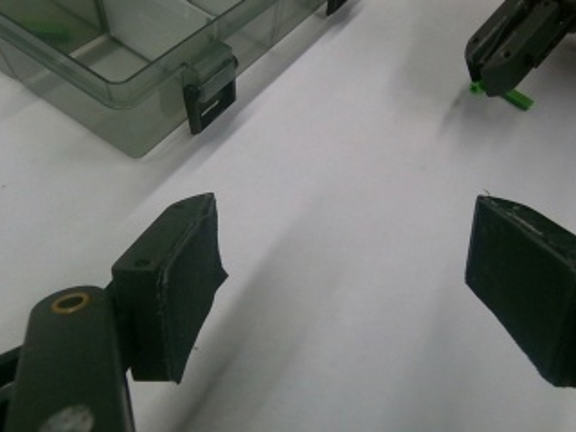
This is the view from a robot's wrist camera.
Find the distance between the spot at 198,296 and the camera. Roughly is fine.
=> approx. 9 cm
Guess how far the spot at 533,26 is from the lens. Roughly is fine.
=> approx. 17 cm
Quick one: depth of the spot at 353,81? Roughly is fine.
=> approx. 20 cm
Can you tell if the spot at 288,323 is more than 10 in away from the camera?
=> nope
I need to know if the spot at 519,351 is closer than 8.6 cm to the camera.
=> nope
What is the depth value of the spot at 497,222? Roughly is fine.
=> approx. 7 cm
